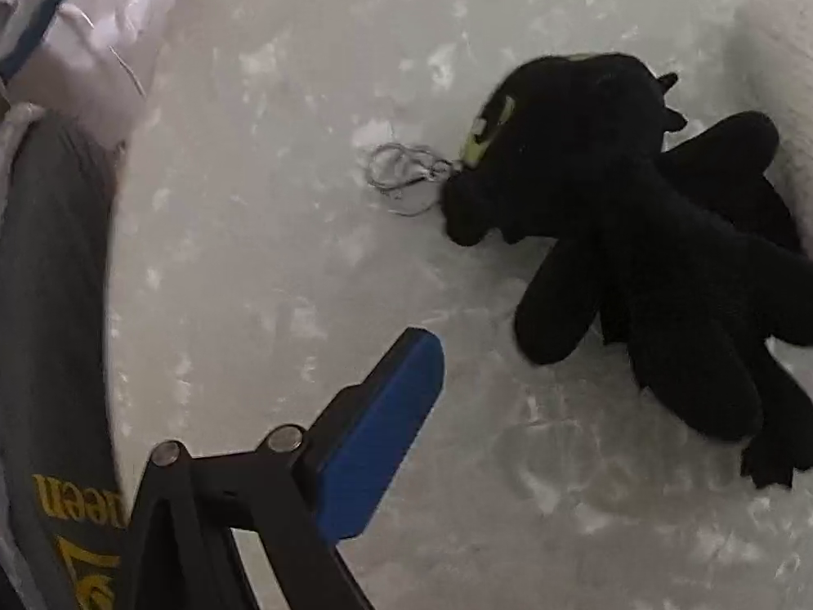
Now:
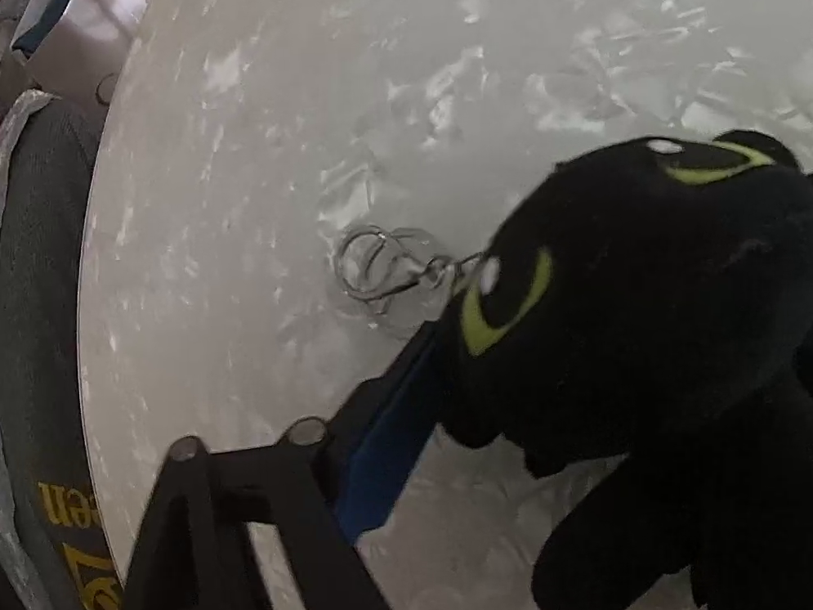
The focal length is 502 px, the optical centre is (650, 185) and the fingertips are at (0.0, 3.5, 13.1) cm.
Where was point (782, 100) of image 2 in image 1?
[668, 53]
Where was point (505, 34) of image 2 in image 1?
[480, 23]
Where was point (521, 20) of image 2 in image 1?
[490, 13]
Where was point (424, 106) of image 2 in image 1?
[428, 70]
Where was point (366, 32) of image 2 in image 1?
[377, 25]
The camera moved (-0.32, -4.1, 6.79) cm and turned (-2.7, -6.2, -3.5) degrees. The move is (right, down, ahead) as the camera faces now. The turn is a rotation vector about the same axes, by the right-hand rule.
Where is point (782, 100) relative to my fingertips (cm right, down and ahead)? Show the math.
In image 1: (668, 53)
Lens distortion: small
Without the rotation = (668, 53) rotated by (2.7, 6.2, 3.5) degrees = (732, 29)
Parallax in y = 29 − 100 = -71 px
Pixels from centre = 29 − 185 = -156 px
Depth = (focal length × move down − pixels from centre × move ahead) / parallax = (502 × (-4.1) − (-156) × 6.79) / (-71) = (-2058.2 − (-1059.24)) / (-71) = -998.96 / (-71) = 14.1 cm
Right of the camera = (x − centre x) × depth / focal length = (782 − 650) × 14.1 / 502 = 3.7 cm
Down from the camera = (y − centre y) × depth / focal length = (100 − 185) × 14.1 / 502 = -2.4 cm
From the fingertips = (right, down, depth) − fingertips = (3.7, -2.4, 14.1) − (0.0, 3.5, 13.1) = (3.7, -5.9, 1.0) cm
Between the fingers? no
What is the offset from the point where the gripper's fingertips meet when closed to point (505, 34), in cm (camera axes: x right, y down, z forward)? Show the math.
In image 1: (480, 23)
Lens distortion: too large to triangulate
Depth ≈ 14.4 cm
Right of the camera ≈ -4.4 cm
Down from the camera ≈ -4.6 cm
From the fingertips = (right, down, depth) − fingertips = (-4.4, -4.6, 14.4) − (0.0, 3.5, 13.1) = (-4.4, -8.1, 1.3) cm
Between the fingers? no
